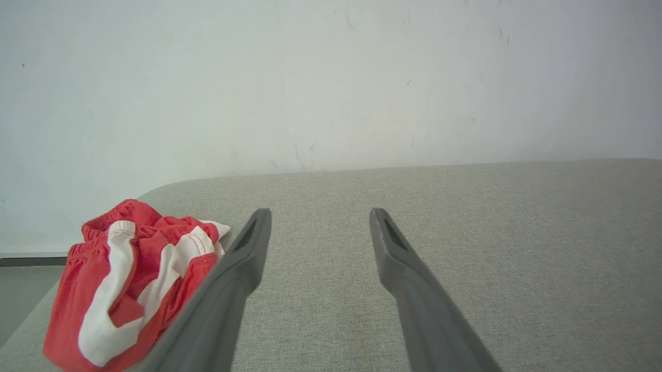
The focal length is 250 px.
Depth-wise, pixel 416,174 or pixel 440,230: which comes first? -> Pixel 440,230.
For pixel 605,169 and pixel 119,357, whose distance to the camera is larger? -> Pixel 605,169.
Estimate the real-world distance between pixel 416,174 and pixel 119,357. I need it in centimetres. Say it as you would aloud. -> Forty-one centimetres.
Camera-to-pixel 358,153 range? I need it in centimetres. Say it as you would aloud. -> Sixty centimetres.
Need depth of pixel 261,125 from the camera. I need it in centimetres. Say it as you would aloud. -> Fifty-five centimetres.
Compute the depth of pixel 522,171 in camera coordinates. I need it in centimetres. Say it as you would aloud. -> Forty centimetres.
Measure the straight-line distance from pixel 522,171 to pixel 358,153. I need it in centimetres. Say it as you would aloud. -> Thirty-two centimetres.
